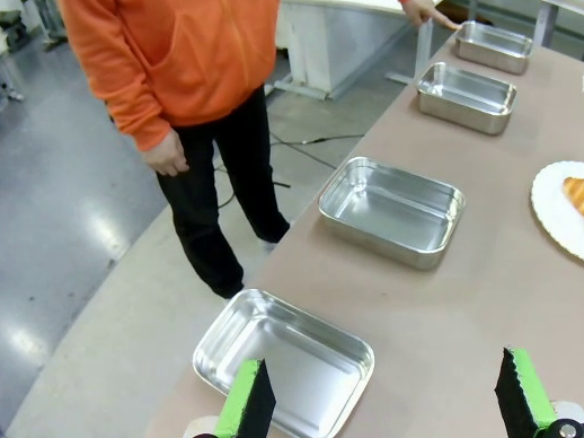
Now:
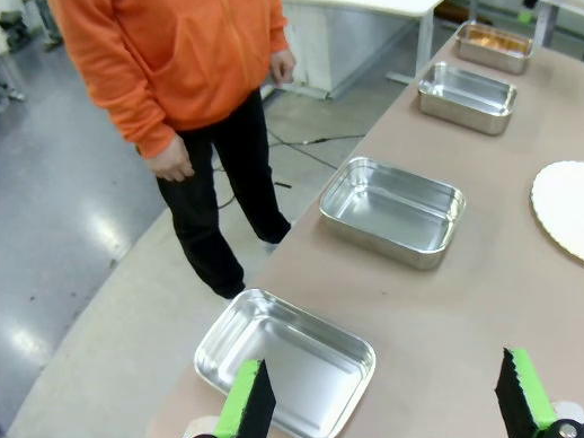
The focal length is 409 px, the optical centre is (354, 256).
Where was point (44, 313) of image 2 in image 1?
[43, 313]
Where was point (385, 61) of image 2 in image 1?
[384, 61]
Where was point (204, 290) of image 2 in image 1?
[203, 290]
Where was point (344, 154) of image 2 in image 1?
[343, 153]
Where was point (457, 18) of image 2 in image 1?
[456, 18]
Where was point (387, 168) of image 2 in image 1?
[386, 168]
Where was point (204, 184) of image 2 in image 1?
[202, 182]
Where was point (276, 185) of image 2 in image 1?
[276, 185]
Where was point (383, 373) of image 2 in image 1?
[382, 373]
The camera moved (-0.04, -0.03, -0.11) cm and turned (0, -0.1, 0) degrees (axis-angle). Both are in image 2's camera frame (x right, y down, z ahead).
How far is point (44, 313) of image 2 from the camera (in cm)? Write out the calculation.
Same point in image 1: (43, 313)
Lens distortion: too large to triangulate
Depth ≈ 154.2 cm
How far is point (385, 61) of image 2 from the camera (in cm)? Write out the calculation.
Same point in image 1: (384, 61)
Lens distortion: too large to triangulate
Depth ≈ 255.1 cm
